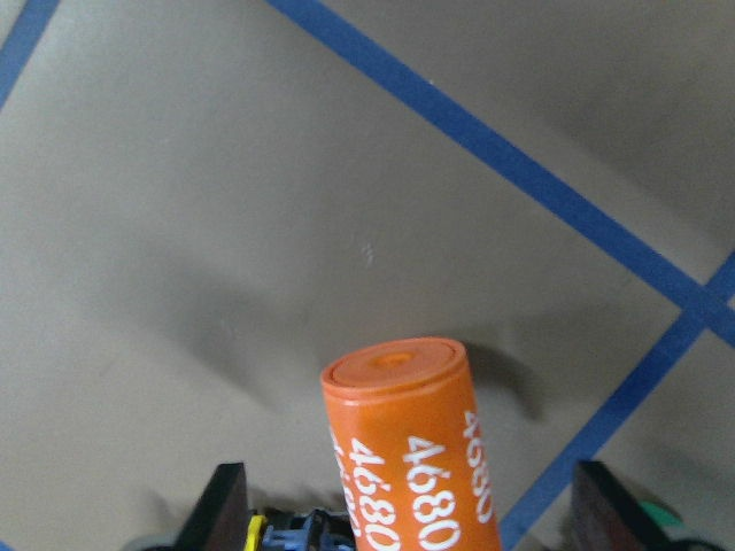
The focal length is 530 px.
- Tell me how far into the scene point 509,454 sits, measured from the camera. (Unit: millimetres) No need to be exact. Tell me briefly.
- Looks like 190 millimeters.
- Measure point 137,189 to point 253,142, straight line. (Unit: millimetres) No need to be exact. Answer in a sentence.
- I get 45 millimeters.
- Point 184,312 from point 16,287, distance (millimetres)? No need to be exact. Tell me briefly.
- Just about 64 millimeters.
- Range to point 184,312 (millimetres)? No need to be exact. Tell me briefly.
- 192 millimeters or so.
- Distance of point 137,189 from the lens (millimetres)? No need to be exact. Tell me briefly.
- About 187 millimeters.
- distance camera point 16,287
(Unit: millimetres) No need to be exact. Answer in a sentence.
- That's 196 millimeters.
